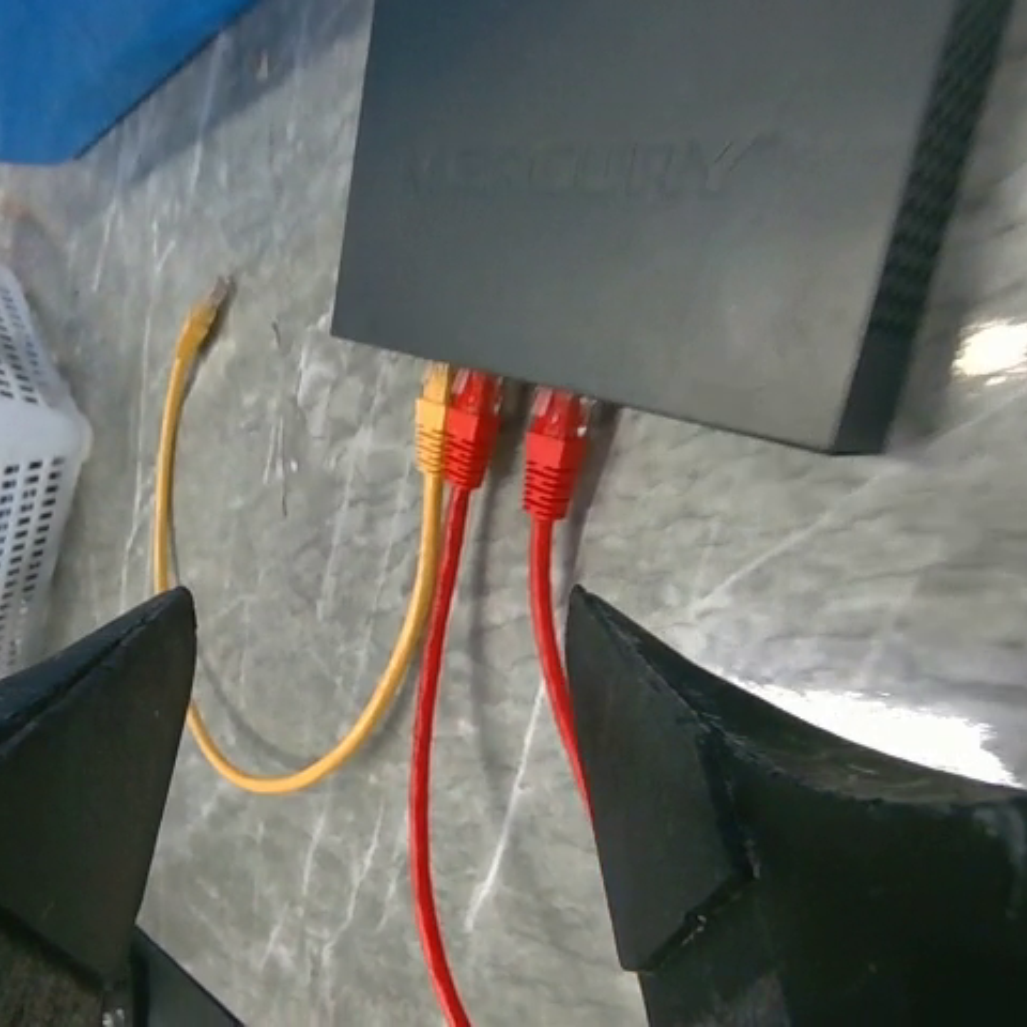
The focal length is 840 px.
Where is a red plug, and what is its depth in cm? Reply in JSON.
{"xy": [471, 416], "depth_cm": 23.0}
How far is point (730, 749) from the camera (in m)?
0.08
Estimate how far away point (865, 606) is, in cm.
17.0
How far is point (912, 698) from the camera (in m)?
0.16
